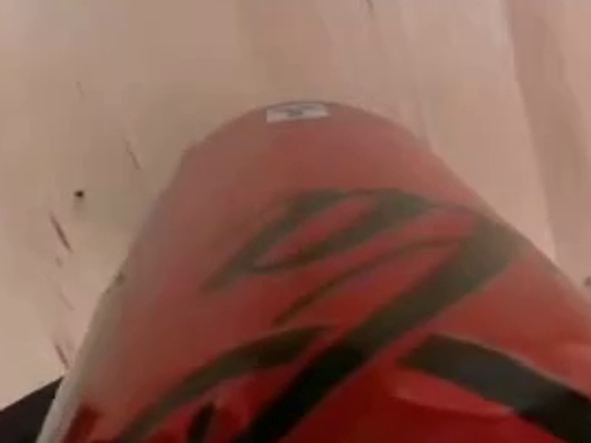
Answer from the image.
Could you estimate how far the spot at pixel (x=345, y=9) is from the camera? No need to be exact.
Roughly 0.13 meters from the viewpoint.
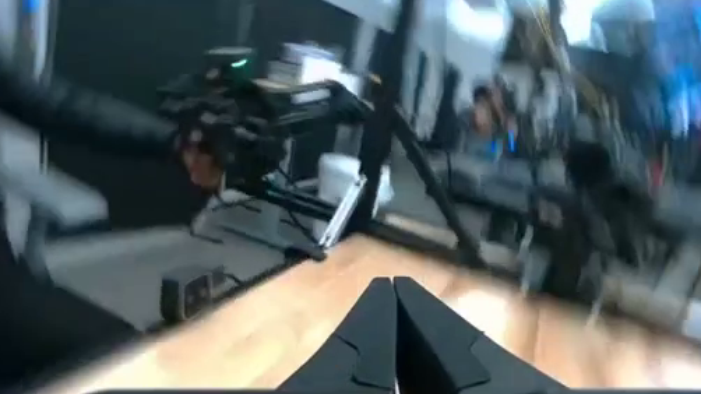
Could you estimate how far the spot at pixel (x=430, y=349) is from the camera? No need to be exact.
Roughly 0.07 meters from the viewpoint.
